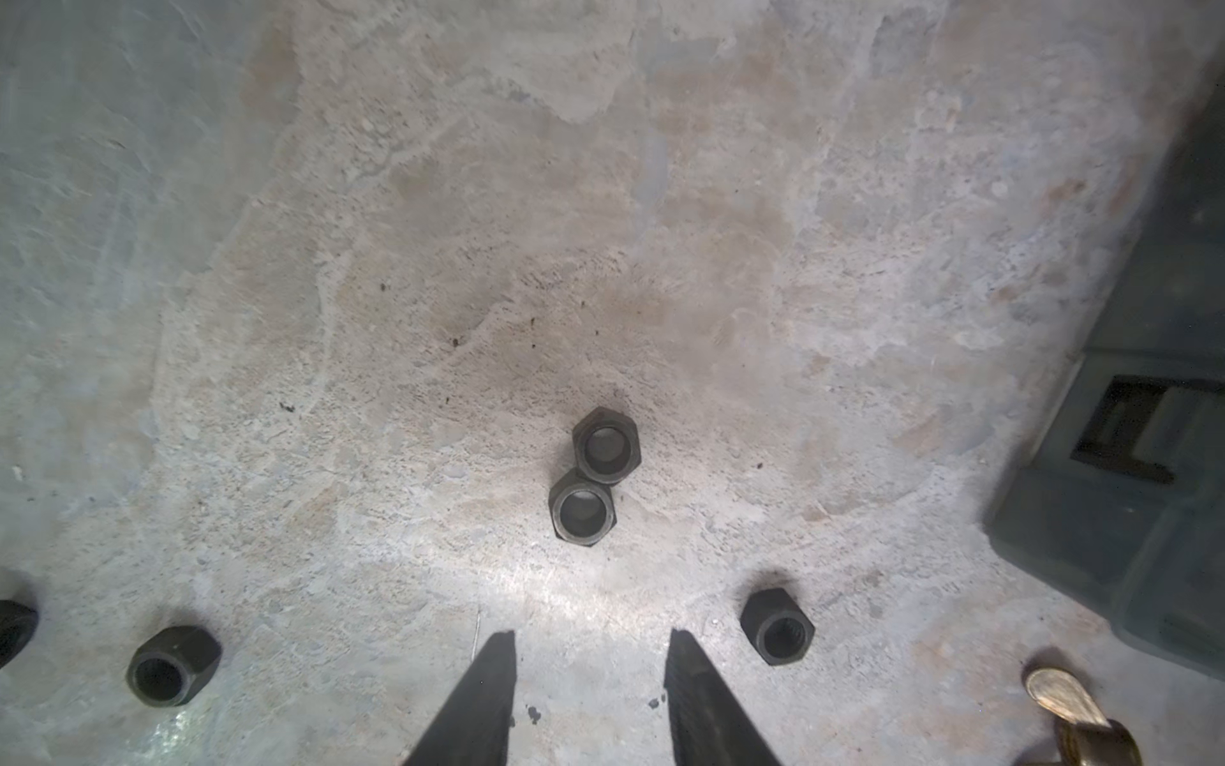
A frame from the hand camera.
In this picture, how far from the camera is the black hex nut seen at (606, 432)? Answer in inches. 5.5 in
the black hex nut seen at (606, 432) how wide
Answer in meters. 0.021 m
